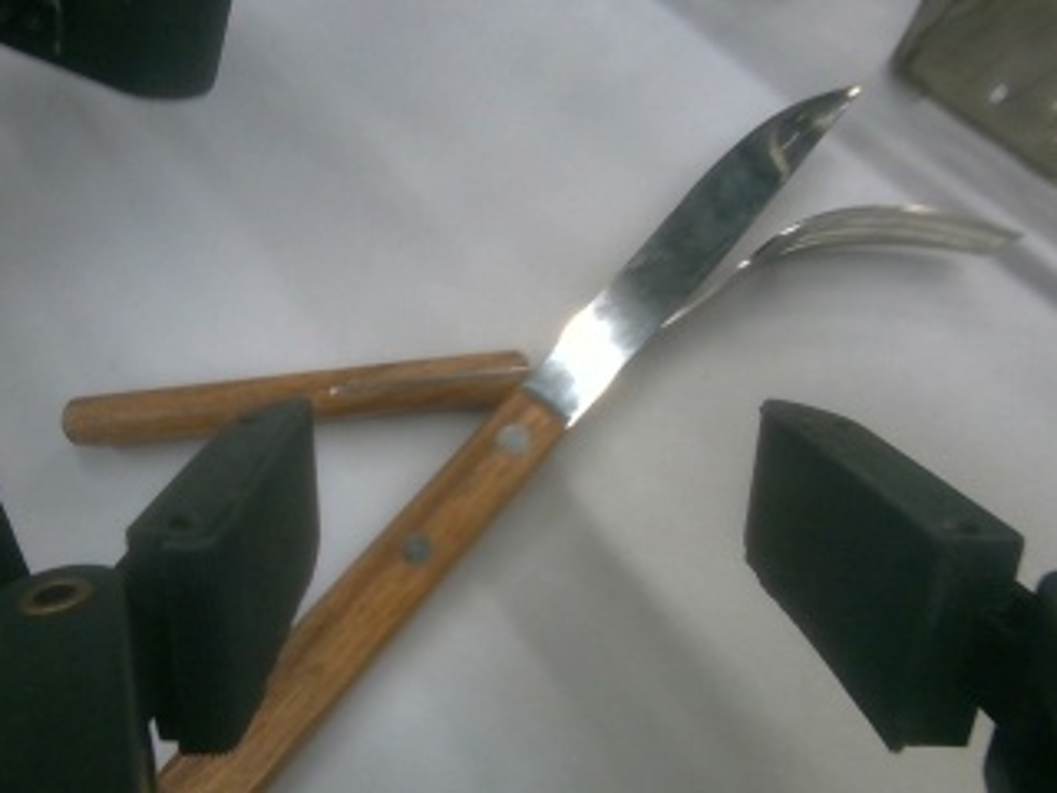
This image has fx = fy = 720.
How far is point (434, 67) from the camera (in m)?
0.201
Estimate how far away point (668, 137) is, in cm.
18.5
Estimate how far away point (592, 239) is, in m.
0.175
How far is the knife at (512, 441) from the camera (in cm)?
14.2
